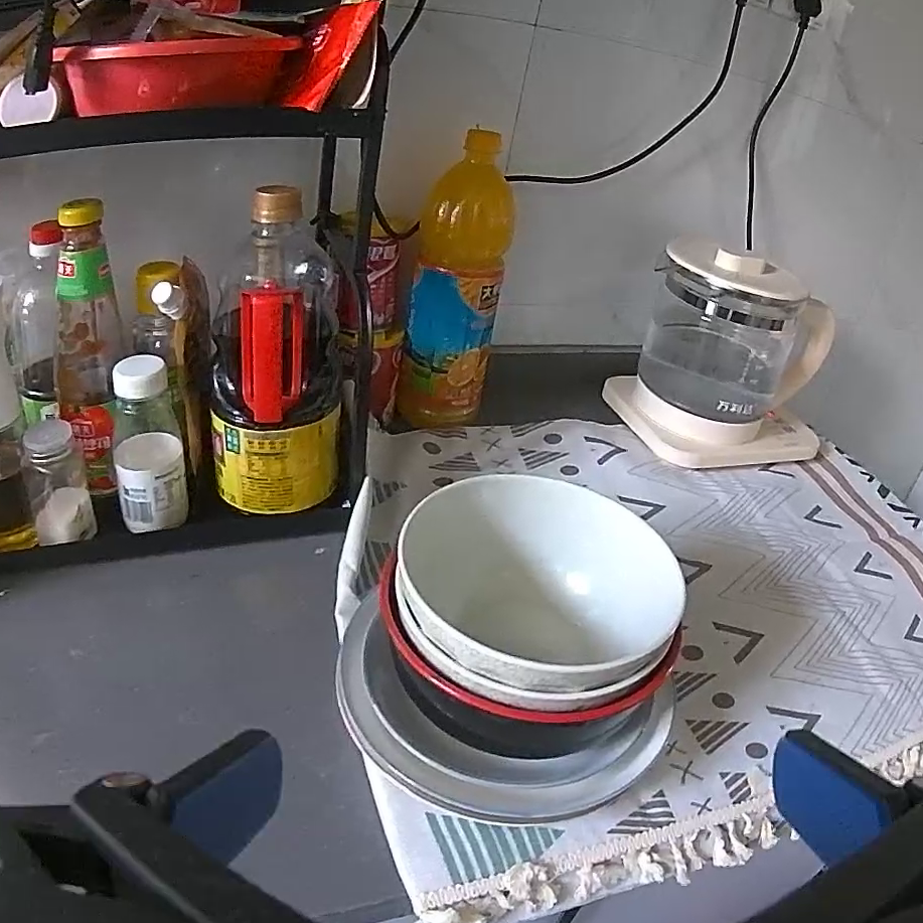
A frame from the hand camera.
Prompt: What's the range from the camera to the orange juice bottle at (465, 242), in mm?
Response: It's about 607 millimetres away.

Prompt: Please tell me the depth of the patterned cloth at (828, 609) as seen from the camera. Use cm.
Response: Around 62.9 centimetres.

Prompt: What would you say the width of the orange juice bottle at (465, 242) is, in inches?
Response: Best guess: 3.0 inches.

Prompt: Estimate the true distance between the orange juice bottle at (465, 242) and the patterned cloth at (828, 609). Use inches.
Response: About 17.8 inches, straight-line.

